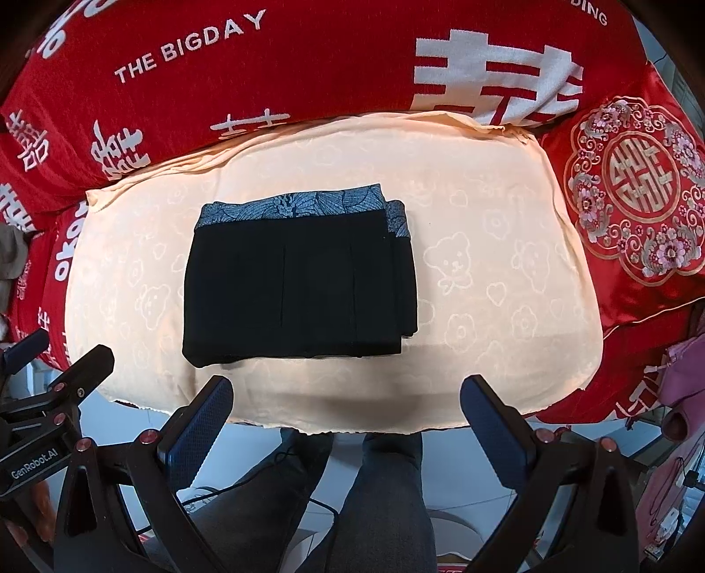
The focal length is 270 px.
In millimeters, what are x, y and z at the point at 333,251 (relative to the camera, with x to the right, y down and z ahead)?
(-19, -49, 283)

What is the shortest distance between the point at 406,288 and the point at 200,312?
238 millimetres

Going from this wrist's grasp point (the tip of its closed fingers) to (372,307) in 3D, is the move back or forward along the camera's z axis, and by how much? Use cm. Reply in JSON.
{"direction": "forward", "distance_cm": 14.0}

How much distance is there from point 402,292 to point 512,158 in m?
0.33

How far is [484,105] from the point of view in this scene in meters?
0.33

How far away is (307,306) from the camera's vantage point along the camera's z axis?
0.905 ft

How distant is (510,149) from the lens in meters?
0.37

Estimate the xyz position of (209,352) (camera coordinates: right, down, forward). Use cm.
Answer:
(-17.1, 6.5, 29.3)

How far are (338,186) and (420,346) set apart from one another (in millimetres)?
254

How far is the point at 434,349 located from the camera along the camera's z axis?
323 mm

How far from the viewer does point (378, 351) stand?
26.8cm

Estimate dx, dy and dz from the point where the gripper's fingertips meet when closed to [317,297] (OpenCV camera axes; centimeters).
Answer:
(-3.6, -3.7, 14.7)

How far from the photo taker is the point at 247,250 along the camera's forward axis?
0.29 m

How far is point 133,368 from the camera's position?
35.5 cm

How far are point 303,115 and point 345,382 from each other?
16.33 inches

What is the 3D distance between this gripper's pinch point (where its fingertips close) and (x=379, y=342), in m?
0.14

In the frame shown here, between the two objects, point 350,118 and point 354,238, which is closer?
point 354,238

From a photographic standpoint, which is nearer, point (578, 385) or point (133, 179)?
point (578, 385)

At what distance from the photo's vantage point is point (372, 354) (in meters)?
0.27

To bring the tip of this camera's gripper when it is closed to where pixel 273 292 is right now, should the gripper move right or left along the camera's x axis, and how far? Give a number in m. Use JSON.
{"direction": "left", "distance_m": 0.085}

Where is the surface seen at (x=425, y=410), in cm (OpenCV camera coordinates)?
(9.5, 14.4, 32.1)

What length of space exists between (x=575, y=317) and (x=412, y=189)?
1.015 feet

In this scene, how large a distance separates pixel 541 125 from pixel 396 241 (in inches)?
15.73

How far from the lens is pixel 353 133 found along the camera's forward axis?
391mm

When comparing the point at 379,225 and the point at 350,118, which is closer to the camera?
the point at 379,225
